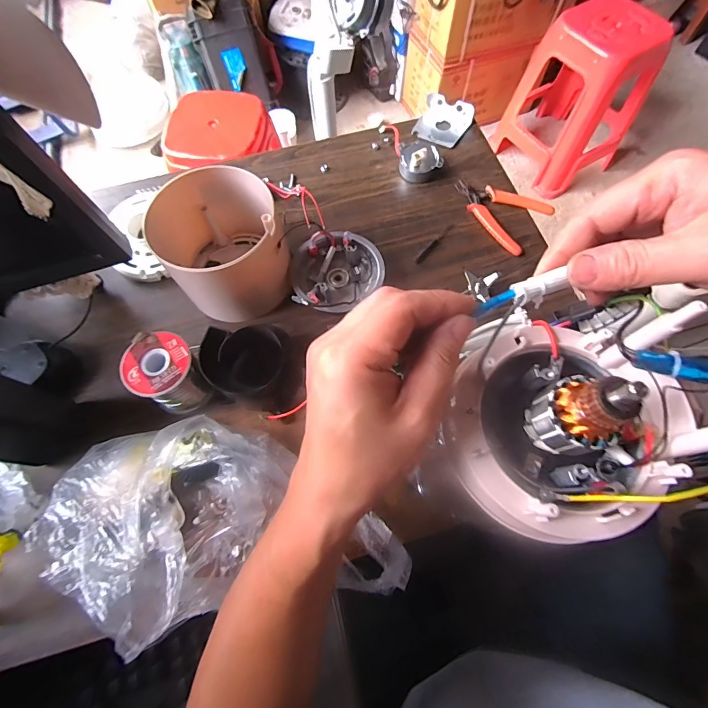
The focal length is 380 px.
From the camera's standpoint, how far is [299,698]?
0.261 metres

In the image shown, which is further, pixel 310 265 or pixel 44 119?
pixel 44 119

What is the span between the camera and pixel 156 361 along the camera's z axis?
34.7cm

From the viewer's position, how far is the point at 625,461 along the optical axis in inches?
8.38

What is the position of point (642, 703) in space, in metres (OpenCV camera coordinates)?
(0.231, 0.281, 0.302)

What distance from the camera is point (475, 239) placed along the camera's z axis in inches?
18.65

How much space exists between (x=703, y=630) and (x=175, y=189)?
138.8cm

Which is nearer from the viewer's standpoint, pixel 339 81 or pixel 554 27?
pixel 554 27

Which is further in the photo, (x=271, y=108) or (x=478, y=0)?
(x=271, y=108)

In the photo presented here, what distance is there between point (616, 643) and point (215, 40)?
1765 mm

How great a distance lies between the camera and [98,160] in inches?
56.02

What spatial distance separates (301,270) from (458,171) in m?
0.268

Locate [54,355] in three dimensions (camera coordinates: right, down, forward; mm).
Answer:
(-313, 2, 393)

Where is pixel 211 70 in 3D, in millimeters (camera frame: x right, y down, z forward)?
(-479, -954, 1268)

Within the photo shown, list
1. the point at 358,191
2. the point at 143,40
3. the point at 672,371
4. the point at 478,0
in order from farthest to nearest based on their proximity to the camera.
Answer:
the point at 143,40
the point at 478,0
the point at 358,191
the point at 672,371

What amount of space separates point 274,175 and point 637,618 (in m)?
0.793

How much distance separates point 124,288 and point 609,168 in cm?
173.1

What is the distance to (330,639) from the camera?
0.404 m

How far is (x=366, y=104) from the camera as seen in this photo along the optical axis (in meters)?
1.569

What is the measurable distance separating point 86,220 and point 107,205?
239 mm

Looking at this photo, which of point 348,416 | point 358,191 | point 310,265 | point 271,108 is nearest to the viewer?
point 348,416

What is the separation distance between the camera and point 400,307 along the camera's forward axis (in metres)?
0.181

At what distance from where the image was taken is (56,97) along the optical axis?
0.249m
